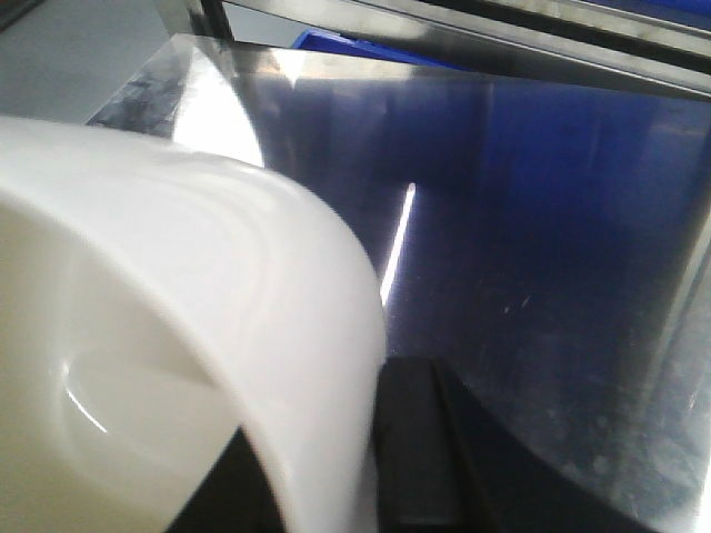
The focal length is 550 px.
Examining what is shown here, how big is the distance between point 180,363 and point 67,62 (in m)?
2.079

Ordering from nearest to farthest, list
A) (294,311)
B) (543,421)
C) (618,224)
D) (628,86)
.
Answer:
(294,311), (543,421), (618,224), (628,86)

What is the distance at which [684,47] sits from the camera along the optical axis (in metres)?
0.494

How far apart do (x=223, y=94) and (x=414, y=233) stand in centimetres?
25.4

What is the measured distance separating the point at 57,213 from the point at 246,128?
0.427m

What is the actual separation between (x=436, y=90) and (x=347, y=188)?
0.135 metres

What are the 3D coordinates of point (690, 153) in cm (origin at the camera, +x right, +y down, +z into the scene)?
(24.7, -7.0, 40.7)

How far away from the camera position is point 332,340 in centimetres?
9.3

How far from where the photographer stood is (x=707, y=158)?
1.314 ft

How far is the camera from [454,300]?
1.174 feet

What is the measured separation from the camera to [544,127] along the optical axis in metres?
0.445

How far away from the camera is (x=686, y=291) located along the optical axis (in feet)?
1.129

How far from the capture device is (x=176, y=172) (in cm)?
10.5

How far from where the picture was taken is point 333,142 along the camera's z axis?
465 millimetres

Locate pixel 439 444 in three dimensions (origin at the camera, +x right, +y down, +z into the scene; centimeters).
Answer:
(1.3, 3.1, 8.6)

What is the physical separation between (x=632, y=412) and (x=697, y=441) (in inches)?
1.30

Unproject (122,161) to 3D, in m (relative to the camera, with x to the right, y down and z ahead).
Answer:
(-0.042, -0.016, 0.101)

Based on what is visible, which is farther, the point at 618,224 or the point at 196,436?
the point at 618,224

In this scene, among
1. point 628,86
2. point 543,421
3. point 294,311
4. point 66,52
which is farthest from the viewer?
point 66,52

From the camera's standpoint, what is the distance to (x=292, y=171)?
45.2 cm

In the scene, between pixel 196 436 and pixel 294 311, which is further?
pixel 196 436

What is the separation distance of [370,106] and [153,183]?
1.348 feet

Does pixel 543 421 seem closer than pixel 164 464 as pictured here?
No
